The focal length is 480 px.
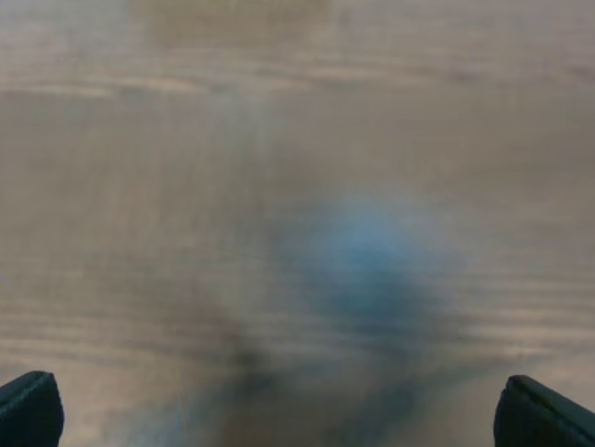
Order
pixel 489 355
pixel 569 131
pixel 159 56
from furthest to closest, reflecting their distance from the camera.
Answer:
1. pixel 159 56
2. pixel 569 131
3. pixel 489 355

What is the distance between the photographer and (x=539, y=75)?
1.058 ft

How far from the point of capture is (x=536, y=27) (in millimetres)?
349

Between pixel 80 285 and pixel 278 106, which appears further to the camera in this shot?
pixel 278 106

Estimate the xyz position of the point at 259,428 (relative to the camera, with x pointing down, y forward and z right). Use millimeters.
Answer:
(88, 203, -17)

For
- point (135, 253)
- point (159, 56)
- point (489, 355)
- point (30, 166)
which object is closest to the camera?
point (489, 355)

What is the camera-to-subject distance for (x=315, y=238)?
0.253 metres

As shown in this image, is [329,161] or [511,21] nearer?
[329,161]

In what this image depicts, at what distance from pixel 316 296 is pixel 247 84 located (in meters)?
0.155

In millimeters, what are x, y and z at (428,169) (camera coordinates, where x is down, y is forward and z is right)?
(-31, 279, 75)

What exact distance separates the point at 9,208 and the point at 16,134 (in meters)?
0.056

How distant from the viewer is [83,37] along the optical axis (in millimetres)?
339

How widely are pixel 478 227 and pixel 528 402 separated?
0.185 metres

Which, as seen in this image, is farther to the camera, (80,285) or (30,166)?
(30,166)

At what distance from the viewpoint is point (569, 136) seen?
11.61 inches

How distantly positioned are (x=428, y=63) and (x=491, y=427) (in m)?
0.229

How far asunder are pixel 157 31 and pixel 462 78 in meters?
0.215

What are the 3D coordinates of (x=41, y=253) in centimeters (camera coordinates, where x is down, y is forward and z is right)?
(1.6, 24.5, -13.5)

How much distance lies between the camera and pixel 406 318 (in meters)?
0.231

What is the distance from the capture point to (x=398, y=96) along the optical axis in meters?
0.311

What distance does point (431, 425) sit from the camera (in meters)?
0.206

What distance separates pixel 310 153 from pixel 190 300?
11.2cm

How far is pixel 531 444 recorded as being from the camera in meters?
0.084
